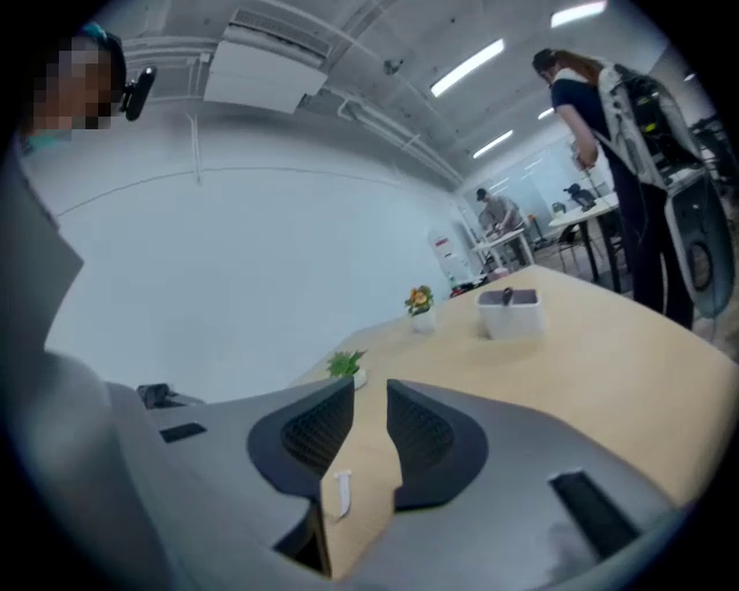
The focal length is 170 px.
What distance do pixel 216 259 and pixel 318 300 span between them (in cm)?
63.0

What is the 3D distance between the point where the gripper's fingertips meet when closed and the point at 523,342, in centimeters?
31.7

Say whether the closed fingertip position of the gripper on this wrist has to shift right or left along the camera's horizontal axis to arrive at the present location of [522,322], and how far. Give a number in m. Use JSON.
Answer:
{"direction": "right", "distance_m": 0.281}

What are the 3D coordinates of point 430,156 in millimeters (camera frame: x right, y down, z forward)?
(1257, -2855, 3032)

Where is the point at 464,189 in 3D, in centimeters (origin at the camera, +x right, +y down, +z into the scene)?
(283.3, -306.2, 443.7)

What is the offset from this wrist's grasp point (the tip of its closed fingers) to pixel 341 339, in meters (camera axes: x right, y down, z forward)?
(-0.178, 0.253, 0.964)

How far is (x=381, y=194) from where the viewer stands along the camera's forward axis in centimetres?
204.0

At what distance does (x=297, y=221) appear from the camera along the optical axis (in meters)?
1.15

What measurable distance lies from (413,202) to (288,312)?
101.00 inches

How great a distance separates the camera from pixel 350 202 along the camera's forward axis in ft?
5.25

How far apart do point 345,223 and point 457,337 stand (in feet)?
4.41

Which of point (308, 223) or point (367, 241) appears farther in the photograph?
point (367, 241)

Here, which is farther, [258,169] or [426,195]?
[426,195]

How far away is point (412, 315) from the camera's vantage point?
0.55 m

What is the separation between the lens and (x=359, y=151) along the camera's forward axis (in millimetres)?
2185

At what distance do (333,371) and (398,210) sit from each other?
220.9cm

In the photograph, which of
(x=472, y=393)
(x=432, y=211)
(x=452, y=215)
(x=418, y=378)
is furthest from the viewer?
(x=452, y=215)

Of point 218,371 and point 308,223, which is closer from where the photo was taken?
point 218,371

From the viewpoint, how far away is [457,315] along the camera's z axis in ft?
1.75

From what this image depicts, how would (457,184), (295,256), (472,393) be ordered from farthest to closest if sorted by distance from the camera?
1. (457,184)
2. (295,256)
3. (472,393)

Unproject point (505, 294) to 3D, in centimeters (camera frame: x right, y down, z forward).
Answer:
(23.1, 0.6, 25.6)

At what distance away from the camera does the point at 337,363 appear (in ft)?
1.32

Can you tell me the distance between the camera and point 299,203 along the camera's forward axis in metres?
1.21

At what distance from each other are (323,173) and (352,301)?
132.6cm

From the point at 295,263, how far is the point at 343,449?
1.02 meters

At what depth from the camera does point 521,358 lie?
0.22 metres

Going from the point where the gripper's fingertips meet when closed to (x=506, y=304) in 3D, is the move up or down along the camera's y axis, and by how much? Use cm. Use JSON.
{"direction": "up", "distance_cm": 3.0}
